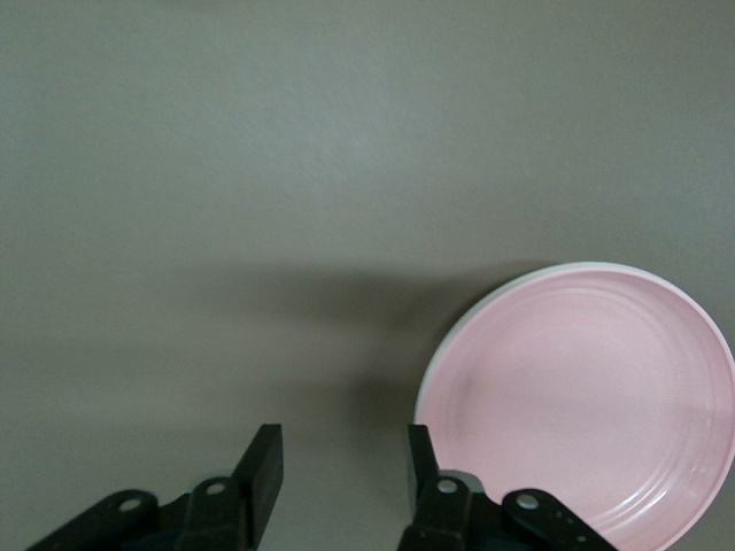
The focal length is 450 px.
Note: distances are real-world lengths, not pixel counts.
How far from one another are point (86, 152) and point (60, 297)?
0.09m

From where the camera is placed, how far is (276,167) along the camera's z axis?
0.26 meters

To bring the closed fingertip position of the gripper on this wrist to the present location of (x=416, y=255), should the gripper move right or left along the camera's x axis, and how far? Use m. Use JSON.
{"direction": "right", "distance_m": 0.037}

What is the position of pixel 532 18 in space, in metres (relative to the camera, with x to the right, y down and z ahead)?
(0.090, -0.146, 0.246)

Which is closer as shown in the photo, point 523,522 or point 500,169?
point 523,522

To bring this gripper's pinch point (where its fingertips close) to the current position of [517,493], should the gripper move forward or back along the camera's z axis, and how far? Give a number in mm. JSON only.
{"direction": "back", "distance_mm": 53}

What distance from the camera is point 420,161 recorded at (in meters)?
0.26

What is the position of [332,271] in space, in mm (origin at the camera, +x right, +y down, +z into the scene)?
(-23, -5, 267)

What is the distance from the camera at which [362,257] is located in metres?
0.27

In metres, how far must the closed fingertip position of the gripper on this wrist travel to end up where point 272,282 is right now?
0.13

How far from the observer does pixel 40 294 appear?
0.26 metres

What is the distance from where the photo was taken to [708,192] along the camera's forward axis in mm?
265

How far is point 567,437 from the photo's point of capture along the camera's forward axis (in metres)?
0.28

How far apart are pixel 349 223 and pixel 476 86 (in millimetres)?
106

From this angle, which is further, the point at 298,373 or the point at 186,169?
the point at 298,373

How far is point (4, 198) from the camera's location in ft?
0.83

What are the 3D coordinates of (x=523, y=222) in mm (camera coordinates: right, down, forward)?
(91, -35, 266)

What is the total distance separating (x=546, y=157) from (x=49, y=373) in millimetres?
327

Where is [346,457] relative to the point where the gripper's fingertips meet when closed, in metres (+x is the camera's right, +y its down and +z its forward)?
(-0.006, 0.052, 0.123)

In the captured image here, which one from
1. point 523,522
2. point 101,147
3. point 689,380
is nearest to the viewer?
point 523,522

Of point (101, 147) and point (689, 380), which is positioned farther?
point (689, 380)

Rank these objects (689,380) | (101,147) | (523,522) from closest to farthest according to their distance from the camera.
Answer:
(523,522), (101,147), (689,380)

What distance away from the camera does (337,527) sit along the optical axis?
29.6cm

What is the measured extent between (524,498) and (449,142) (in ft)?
0.66

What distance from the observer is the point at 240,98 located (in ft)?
0.81

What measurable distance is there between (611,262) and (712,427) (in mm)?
123

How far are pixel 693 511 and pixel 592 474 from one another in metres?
0.06
